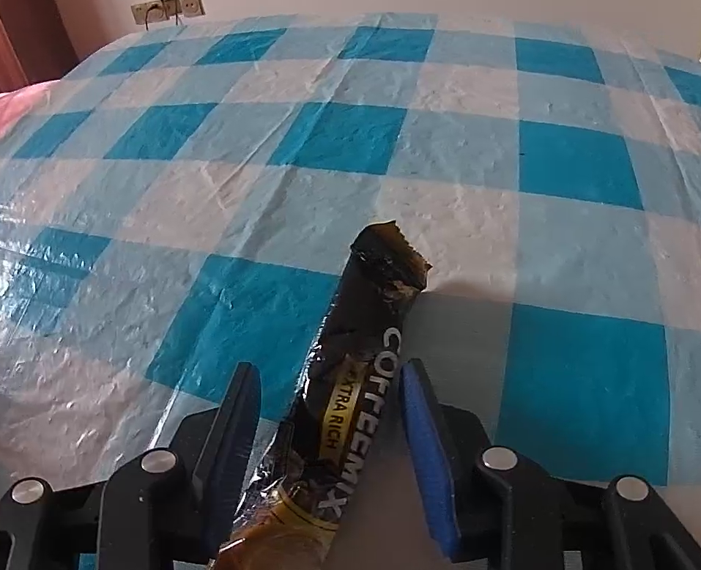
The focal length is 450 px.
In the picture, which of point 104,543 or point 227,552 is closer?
point 104,543

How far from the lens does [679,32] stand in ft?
2.864

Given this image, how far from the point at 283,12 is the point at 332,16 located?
1.184 m

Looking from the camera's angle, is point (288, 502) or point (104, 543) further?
point (288, 502)

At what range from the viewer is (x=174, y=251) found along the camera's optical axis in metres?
0.176

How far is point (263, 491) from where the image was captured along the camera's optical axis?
0.106 metres

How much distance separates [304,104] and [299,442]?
18.5cm

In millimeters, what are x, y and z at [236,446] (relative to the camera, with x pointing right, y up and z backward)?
(-24, -35, -91)

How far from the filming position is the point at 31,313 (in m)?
0.165

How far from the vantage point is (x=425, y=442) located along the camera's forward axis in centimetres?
9.3

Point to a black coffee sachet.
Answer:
[351, 401]

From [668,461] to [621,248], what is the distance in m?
0.083

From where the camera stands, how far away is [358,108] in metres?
0.223

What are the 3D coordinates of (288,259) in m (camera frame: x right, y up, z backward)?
(-0.023, 0.009, -0.166)

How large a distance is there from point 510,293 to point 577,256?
33 millimetres

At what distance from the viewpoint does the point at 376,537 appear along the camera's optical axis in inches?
4.16

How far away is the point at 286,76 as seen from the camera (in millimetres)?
255

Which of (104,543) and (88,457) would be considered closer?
(104,543)
